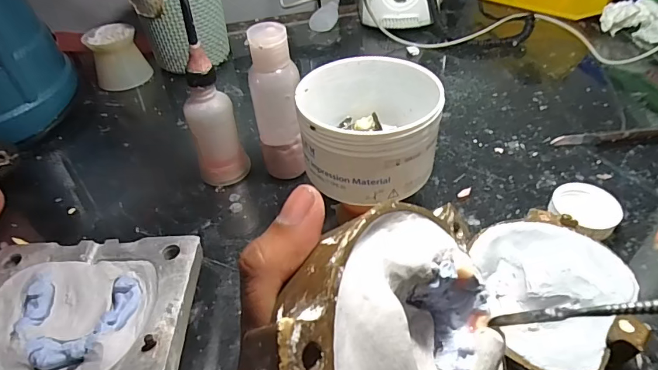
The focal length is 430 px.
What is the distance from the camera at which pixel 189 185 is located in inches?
14.44

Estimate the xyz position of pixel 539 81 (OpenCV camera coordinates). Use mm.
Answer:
(230, -113, 465)

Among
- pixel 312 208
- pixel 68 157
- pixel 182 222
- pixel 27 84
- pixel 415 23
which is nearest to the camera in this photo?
pixel 312 208

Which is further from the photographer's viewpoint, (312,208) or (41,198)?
(41,198)

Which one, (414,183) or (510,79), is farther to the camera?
(510,79)

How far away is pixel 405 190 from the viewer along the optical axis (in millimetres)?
271

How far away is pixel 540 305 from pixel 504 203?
11.1cm

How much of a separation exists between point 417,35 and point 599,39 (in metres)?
0.23

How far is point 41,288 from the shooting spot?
24.7 centimetres

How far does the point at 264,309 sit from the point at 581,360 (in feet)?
0.59

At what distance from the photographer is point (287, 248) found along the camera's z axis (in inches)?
5.34

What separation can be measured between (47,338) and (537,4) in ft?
2.15

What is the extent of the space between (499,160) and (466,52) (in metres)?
0.20

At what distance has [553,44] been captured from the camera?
0.52 metres

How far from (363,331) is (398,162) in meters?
0.15

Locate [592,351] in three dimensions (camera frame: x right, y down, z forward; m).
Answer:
(0.137, 0.086, 0.221)

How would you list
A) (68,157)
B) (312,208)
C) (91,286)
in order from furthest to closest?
1. (68,157)
2. (91,286)
3. (312,208)

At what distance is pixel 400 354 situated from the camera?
0.12 metres

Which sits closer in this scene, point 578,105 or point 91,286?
point 91,286

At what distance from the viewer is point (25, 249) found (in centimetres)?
26.8

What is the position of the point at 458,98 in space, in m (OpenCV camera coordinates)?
(0.135, -0.090, 0.445)

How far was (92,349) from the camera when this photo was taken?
8.47 inches

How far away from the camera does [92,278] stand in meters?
0.26
